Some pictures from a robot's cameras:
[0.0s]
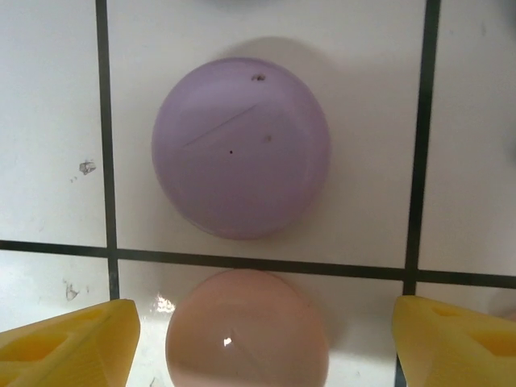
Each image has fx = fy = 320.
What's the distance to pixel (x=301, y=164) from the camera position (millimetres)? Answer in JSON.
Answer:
{"answer_mm": 80}
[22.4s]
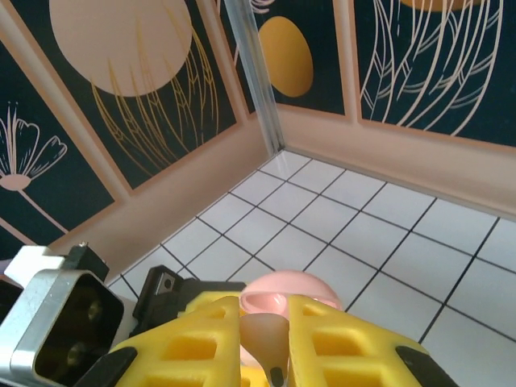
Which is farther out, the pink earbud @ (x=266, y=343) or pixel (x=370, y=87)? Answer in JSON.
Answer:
{"answer": "pixel (x=370, y=87)"}
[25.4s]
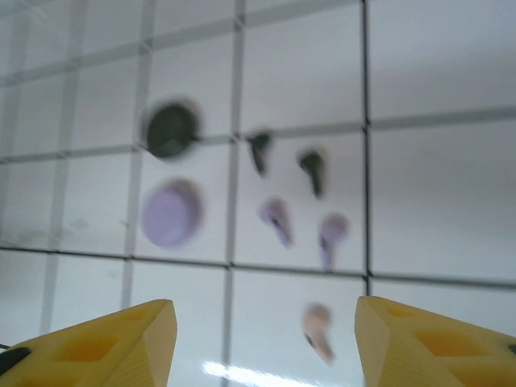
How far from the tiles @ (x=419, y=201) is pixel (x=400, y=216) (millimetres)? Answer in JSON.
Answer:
{"answer_mm": 15}
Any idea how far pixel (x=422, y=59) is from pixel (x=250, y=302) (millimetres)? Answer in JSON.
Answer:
{"answer_mm": 204}
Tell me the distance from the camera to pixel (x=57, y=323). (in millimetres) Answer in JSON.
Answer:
{"answer_mm": 304}
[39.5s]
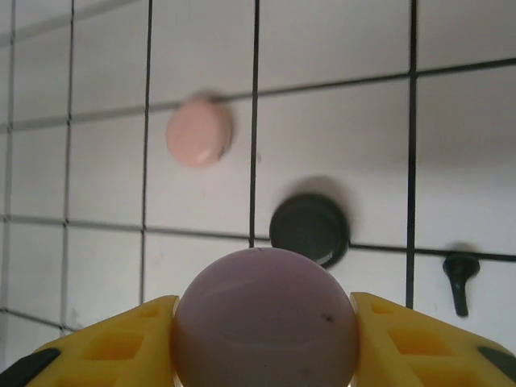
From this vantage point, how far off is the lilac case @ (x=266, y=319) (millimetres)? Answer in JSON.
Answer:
{"answer_mm": 72}
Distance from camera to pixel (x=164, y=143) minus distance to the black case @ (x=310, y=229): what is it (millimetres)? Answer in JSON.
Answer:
{"answer_mm": 71}
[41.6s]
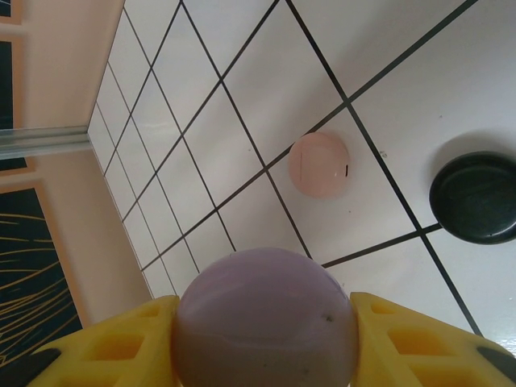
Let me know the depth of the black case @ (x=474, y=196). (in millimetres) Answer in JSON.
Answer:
{"answer_mm": 162}
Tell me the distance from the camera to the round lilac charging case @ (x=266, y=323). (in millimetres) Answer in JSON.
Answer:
{"answer_mm": 71}
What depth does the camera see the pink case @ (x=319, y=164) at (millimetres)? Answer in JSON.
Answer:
{"answer_mm": 226}
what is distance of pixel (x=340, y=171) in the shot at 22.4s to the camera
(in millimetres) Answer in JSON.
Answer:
{"answer_mm": 726}
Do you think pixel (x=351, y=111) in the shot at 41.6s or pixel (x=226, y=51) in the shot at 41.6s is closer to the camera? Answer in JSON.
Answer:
{"answer": "pixel (x=351, y=111) in the shot at 41.6s"}
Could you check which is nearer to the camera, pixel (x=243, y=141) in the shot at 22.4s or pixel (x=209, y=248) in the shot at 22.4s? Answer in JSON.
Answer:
{"answer": "pixel (x=209, y=248) in the shot at 22.4s"}
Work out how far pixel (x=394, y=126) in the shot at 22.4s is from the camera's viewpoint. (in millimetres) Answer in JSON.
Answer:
{"answer_mm": 610}
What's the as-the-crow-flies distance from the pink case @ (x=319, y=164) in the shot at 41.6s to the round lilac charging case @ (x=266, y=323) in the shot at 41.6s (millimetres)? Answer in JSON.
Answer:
{"answer_mm": 169}
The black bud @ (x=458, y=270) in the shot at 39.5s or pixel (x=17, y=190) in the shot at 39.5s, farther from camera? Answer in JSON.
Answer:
{"answer": "pixel (x=17, y=190) in the shot at 39.5s"}
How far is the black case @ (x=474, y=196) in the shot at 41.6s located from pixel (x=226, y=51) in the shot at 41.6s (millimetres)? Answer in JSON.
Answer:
{"answer_mm": 237}
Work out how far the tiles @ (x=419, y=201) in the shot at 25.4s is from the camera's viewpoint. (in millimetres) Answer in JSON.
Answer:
{"answer_mm": 199}
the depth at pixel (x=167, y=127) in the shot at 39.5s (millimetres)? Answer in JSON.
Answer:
{"answer_mm": 233}
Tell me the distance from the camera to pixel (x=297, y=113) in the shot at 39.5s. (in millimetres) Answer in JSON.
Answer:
{"answer_mm": 209}
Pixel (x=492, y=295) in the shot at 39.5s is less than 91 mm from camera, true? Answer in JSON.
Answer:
{"answer": false}
